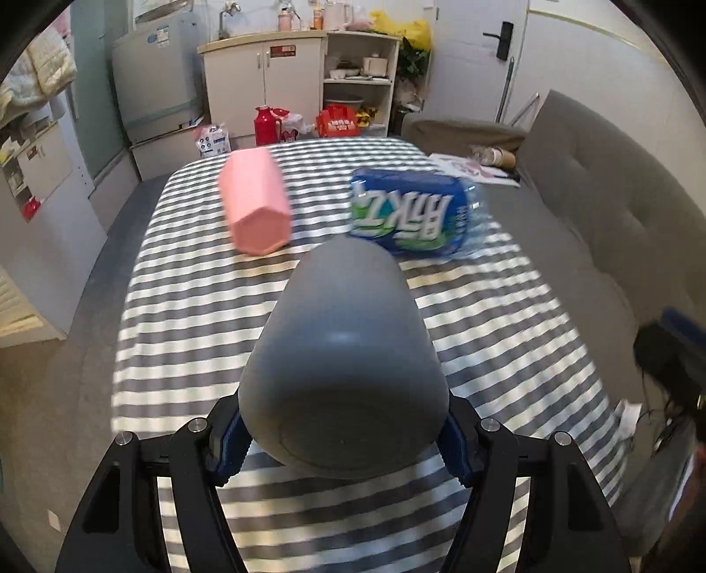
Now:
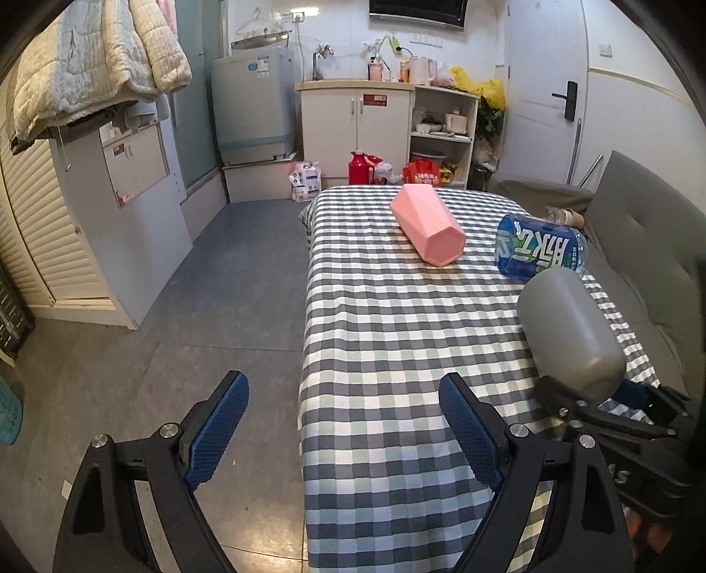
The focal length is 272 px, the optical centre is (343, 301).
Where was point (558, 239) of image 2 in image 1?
[433, 197]
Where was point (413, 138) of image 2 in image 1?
[326, 85]
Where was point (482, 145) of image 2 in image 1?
[405, 86]
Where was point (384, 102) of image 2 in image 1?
[293, 52]
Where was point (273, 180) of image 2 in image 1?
[182, 149]
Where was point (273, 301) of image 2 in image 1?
hidden
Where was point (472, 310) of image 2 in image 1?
hidden
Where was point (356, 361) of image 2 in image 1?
[145, 404]
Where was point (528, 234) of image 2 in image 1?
[377, 196]
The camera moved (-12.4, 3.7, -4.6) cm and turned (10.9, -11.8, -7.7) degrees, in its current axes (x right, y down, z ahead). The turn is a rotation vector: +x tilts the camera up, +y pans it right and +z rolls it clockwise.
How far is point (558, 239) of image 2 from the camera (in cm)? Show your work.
In image 1: (433, 197)
Lens distortion: too large to triangulate
Estimated depth ~ 22.0 cm
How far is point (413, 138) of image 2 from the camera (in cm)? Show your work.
In image 1: (326, 85)
Lens distortion: too large to triangulate
Estimated depth ~ 167.0 cm
